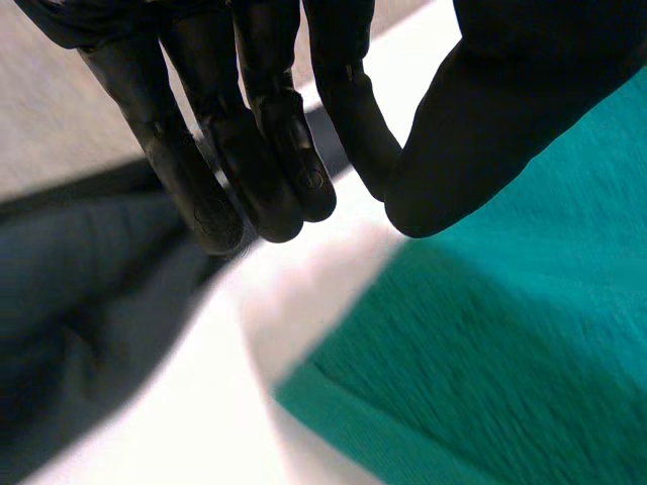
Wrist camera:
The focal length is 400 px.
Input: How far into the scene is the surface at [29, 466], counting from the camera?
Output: Depth: 18.3 cm.
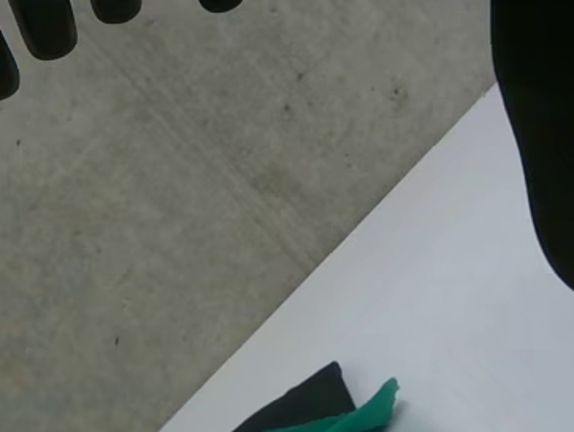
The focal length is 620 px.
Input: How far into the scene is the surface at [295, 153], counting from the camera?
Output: Depth: 70.1 cm.
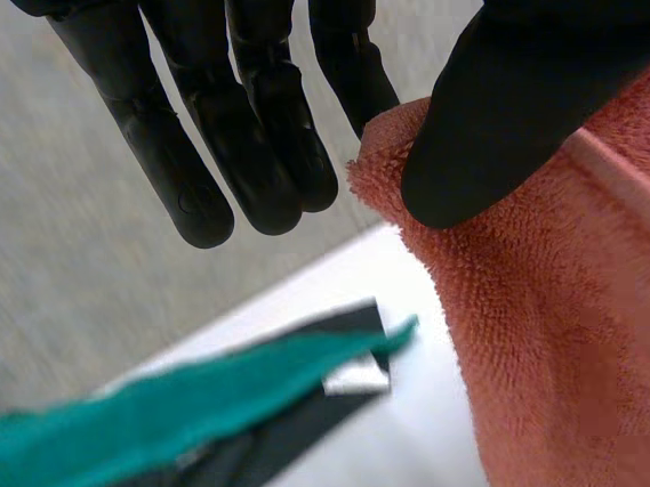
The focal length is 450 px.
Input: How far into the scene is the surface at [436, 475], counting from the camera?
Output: Depth: 26.0 cm.
